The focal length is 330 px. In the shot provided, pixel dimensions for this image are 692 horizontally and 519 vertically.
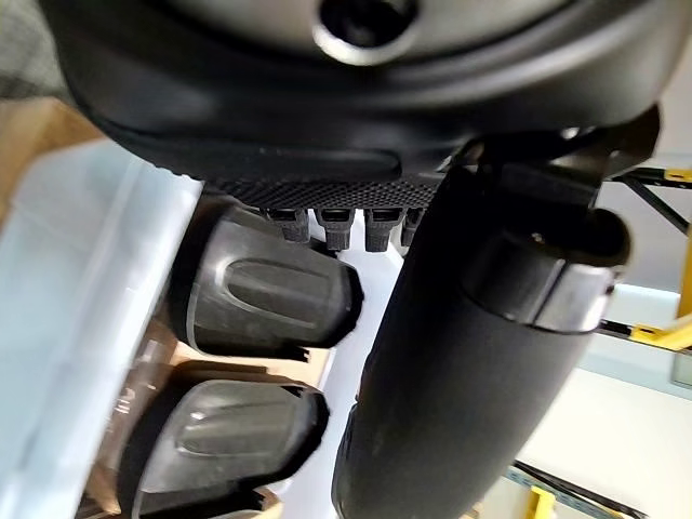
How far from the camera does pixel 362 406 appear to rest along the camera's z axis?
0.08 metres

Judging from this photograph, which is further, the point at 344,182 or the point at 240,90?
the point at 344,182

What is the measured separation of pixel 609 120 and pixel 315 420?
1.787 feet

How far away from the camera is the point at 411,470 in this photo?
76mm

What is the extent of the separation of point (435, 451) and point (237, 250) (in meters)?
0.30

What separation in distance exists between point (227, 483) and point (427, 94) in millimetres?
503

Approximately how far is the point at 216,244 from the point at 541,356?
0.30m

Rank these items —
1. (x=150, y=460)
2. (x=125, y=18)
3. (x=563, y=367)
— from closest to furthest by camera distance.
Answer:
(x=125, y=18) → (x=563, y=367) → (x=150, y=460)

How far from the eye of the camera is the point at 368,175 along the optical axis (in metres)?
0.06

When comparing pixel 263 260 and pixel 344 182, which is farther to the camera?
pixel 263 260

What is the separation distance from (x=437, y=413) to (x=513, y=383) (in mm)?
16

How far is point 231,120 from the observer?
0.05m

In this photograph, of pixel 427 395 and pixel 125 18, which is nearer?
pixel 125 18

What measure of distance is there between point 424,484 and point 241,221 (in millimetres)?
292

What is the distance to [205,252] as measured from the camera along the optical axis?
0.30 m

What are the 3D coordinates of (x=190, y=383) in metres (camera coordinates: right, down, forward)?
(-0.176, 0.114, 0.335)

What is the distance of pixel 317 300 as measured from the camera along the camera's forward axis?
44.7 centimetres

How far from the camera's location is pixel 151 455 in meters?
0.31

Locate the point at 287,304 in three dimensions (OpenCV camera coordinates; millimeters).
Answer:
(-94, 40, 406)

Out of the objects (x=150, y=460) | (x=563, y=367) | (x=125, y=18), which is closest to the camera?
(x=125, y=18)

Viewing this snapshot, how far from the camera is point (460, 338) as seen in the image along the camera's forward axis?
59 millimetres

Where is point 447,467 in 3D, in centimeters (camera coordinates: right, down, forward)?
(1.9, 4.3, 7.3)

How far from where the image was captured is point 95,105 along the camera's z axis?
50mm
